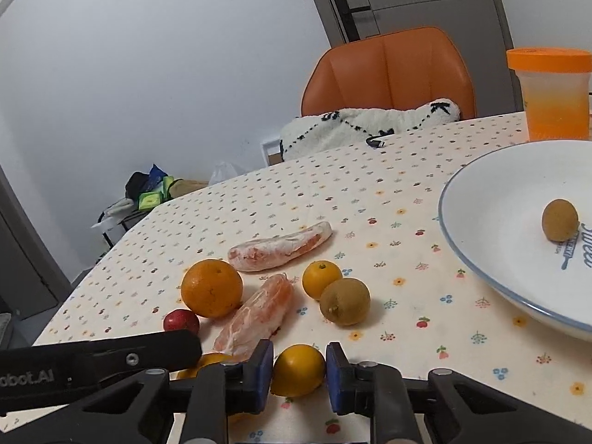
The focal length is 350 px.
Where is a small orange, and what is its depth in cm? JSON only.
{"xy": [211, 284], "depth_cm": 22.0}
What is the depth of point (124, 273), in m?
0.371
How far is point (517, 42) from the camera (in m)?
1.112
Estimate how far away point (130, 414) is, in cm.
6.3
